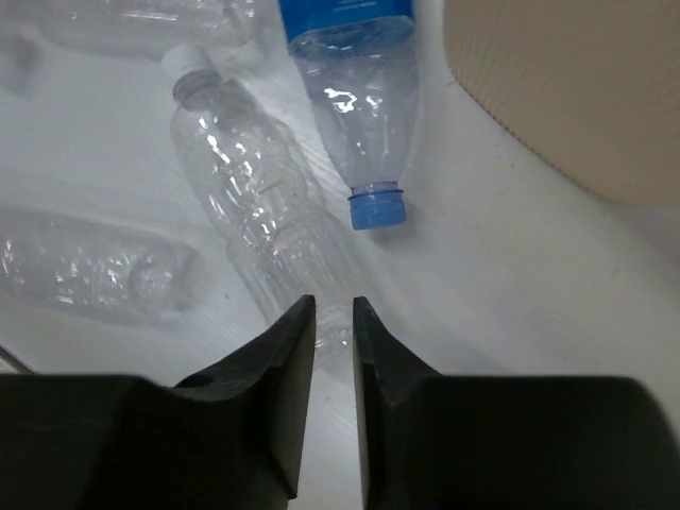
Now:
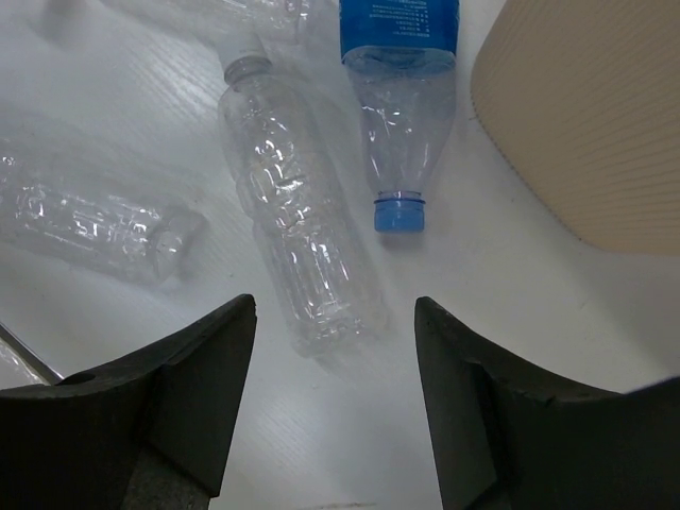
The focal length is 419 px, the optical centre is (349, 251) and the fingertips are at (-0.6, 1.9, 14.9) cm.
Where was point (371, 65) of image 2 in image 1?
[316, 51]
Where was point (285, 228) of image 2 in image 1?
[254, 245]
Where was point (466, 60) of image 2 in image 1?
[434, 17]
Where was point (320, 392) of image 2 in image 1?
[332, 402]
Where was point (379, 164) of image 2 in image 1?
[344, 158]
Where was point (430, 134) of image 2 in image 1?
[397, 112]
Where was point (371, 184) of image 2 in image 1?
[344, 180]
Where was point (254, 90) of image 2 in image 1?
[204, 105]
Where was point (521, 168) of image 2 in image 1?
[514, 128]
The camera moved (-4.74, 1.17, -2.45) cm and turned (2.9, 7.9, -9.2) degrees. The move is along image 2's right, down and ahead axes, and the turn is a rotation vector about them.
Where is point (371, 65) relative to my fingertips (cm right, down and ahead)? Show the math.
In image 1: (316, 51)
Lens distortion: small
Corrected for the turn = (316, 51) rotated by (-2.9, -7.9, 9.2) degrees = (289, 66)
Shift in x = 289 - 371 = -82 px
Pixels from centre = 289 - 349 = -60 px
Depth = (focal length * move right - pixels from centre * move ahead) / shift = (419 * (-4.74) - (-60) * (-2.45)) / (-82) = (-1986.06 - 147) / (-82) = -2133.06 / (-82) = 26.0 cm
Right of the camera = (x - centre x) * depth / focal length = (371 - 349) * 26.0 / 419 = 1.4 cm
Down from the camera = (y - centre y) * depth / focal length = (65 - 251) * 26.0 / 419 = -11.5 cm
Offset = (right, down, depth) - fingertips = (1.4, -11.5, 26.0) - (-0.6, 1.9, 14.9) = (2.0, -13.4, 11.1) cm
Would closing now pinch that exact spot? no
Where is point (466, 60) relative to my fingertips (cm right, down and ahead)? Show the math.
In image 1: (434, 17)
Lens distortion: small
Corrected for the turn = (434, 17) rotated by (-2.9, -7.9, 9.2) degrees = (407, 60)
Shift in x = 407 - 466 = -59 px
Pixels from centre = 407 - 349 = 58 px
Depth = (focal length * move right - pixels from centre * move ahead) / shift = (419 * (-4.74) - 58 * (-2.45)) / (-59) = (-1986.06 - (-142.1)) / (-59) = -1843.96 / (-59) = 31.3 cm
Right of the camera ≈ 8.9 cm
Down from the camera ≈ -14.5 cm
Offset = (right, down, depth) - fingertips = (8.9, -14.5, 31.3) - (-0.6, 1.9, 14.9) = (9.5, -16.4, 16.4) cm
Would closing now pinch that exact spot? no
